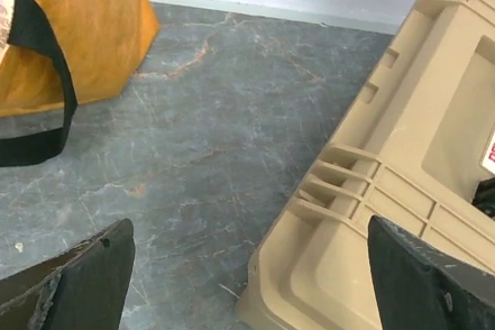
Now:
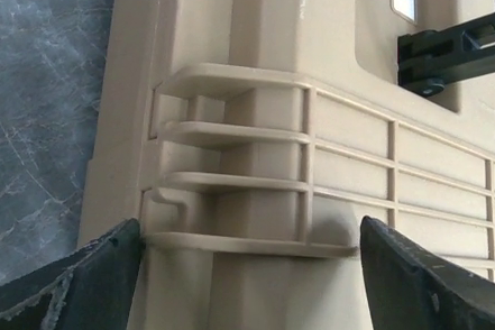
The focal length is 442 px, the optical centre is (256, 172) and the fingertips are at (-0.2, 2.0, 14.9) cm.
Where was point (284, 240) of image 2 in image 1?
[342, 215]
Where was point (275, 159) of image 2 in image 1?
[353, 185]
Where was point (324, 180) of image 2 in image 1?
[375, 204]
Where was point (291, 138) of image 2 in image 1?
[363, 178]
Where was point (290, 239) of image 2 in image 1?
[345, 216]
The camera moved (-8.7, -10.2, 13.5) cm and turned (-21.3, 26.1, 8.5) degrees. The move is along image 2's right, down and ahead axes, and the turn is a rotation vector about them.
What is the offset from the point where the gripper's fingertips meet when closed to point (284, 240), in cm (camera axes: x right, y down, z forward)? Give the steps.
Same point in image 1: (342, 215)
Lens distortion: small
With the camera's turn undone = (342, 215) rotated by (21.3, -26.1, -8.5) degrees = (127, 46)
Disparity in y = 46 − 240 = -194 px
Pixels from centre = 46 − 172 = -126 px
Depth = (focal length × move down − pixels from centre × move ahead) ÷ disparity = (442 × (-10.2) − (-126) × 13.5) ÷ (-194) = (-4508.4 − (-1701)) ÷ (-194) = -2807.4 ÷ (-194) = 14.5 cm
Right of the camera = (x − centre x) × depth ÷ focal length = (284 − 256) × 14.5 ÷ 442 = 0.9 cm
Down from the camera = (y − centre y) × depth ÷ focal length = (240 − 172) × 14.5 ÷ 442 = 2.2 cm
From the fingertips = (right, down, depth) − fingertips = (0.9, 2.2, 14.5) − (-0.2, 2.0, 14.9) = (1.1, 0.2, -0.4) cm
Would closing now pinch that exact spot? yes
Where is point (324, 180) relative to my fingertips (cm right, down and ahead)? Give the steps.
Same point in image 1: (375, 204)
Lens distortion: small
With the camera's turn undone = (375, 204) rotated by (21.3, -26.1, -8.5) degrees = (159, 31)
Disparity in x = 159 − 324 = -165 px
Pixels from centre = 159 − 256 = -97 px
Depth = (focal length × move right − pixels from centre × move ahead) ÷ disparity = (442 × (-8.7) − (-97) × 13.5) ÷ (-165) = (-3845.4 − (-1309.5)) ÷ (-165) = -2535.9 ÷ (-165) = 15.4 cm
Right of the camera = (x − centre x) × depth ÷ focal length = (324 − 256) × 15.4 ÷ 442 = 2.4 cm
Down from the camera = (y − centre y) × depth ÷ focal length = (180 − 172) × 15.4 ÷ 442 = 0.3 cm
From the fingertips = (right, down, depth) − fingertips = (2.4, 0.3, 15.4) − (-0.2, 2.0, 14.9) = (2.6, -1.7, 0.5) cm
Would closing now pinch that exact spot? no
